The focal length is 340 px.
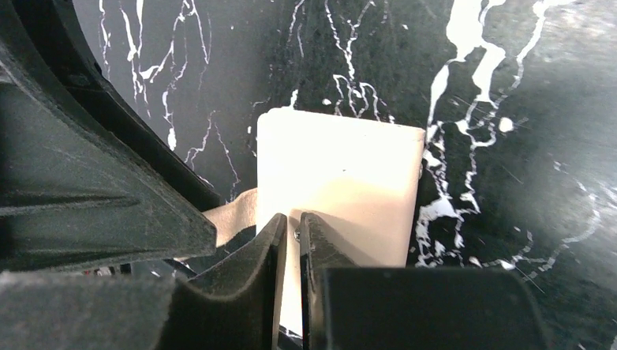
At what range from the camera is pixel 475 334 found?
3.0cm

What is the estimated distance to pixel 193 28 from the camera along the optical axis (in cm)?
19.2

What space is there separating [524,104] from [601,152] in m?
0.026

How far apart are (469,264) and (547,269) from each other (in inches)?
1.00

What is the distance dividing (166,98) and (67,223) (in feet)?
0.395

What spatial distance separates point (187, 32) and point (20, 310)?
0.194m

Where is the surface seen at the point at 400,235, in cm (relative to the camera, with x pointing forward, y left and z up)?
(13.5, -3.6, -2.4)

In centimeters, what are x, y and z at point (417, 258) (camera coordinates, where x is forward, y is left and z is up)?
(14.4, -4.6, -3.6)

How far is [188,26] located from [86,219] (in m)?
0.125

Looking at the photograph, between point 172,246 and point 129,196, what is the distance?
0.97 inches

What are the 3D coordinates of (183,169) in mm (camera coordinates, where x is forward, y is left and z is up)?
(150, 55, 2)

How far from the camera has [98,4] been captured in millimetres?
242

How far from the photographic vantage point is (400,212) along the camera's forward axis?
0.432 ft

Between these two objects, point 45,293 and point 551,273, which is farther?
point 551,273

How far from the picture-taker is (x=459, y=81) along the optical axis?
0.400 feet

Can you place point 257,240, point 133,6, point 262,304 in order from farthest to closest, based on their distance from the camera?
point 133,6 → point 257,240 → point 262,304

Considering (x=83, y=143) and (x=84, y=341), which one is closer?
(x=84, y=341)

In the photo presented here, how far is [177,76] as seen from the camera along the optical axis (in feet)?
0.683

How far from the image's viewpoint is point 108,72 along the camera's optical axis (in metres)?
0.251

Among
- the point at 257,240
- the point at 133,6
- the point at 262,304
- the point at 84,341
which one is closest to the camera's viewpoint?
the point at 84,341

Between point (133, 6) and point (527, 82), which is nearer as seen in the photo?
point (527, 82)

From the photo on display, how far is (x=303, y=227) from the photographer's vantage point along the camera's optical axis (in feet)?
0.430

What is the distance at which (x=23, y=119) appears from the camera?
10.3 cm
